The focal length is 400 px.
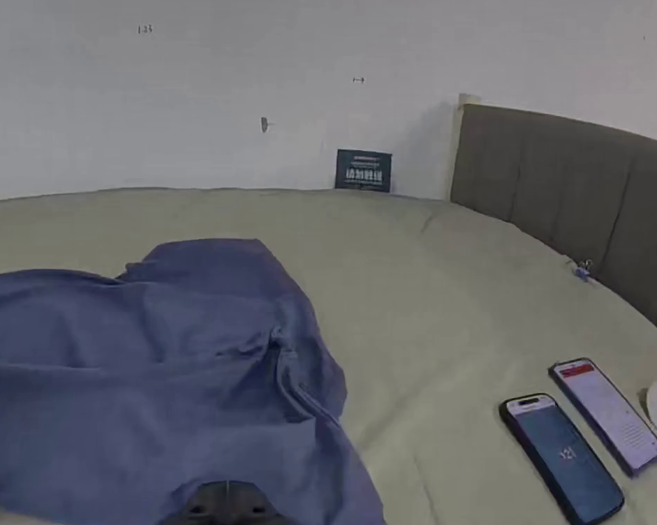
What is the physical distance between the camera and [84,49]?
0.875 metres

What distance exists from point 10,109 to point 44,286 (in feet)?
2.922

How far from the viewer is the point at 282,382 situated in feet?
1.041

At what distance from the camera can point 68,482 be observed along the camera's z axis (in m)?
0.196

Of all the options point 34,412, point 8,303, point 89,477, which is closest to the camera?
point 89,477

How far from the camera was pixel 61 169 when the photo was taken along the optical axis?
97.1cm

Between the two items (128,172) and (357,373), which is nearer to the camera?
(357,373)

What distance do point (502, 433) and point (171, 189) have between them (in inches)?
38.11

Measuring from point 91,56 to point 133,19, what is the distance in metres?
0.158

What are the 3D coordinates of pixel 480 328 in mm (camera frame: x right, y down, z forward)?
(193, 77, 480)

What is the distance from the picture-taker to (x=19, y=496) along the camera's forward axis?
172 millimetres

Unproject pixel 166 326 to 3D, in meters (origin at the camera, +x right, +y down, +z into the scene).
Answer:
(-0.159, 0.062, 0.366)

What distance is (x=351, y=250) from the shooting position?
67.3 cm

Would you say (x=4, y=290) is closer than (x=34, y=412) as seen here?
No

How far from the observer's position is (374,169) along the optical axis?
4.069 ft

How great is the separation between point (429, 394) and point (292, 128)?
950 mm

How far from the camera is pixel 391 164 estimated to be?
1248mm

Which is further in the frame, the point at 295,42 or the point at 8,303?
the point at 295,42

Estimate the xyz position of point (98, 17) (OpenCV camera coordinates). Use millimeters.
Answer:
(-586, -718, 853)

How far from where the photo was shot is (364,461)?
27.5 cm

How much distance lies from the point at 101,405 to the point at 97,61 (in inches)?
41.19

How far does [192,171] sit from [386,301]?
80.7cm

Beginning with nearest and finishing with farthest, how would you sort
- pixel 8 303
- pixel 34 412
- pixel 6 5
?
pixel 34 412, pixel 8 303, pixel 6 5
